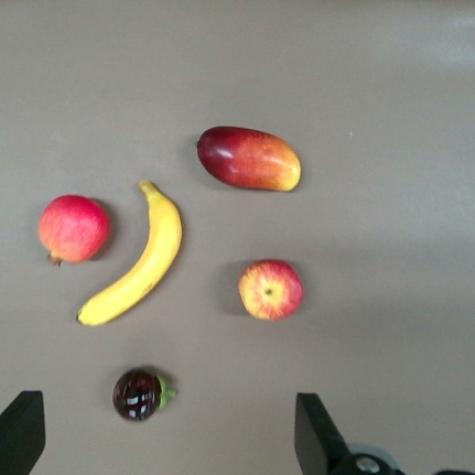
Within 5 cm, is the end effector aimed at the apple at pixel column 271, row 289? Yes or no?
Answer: no
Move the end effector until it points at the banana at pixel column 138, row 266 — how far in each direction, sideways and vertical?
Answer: left by 6 cm, then up by 2 cm
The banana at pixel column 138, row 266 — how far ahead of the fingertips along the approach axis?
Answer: approximately 35 cm
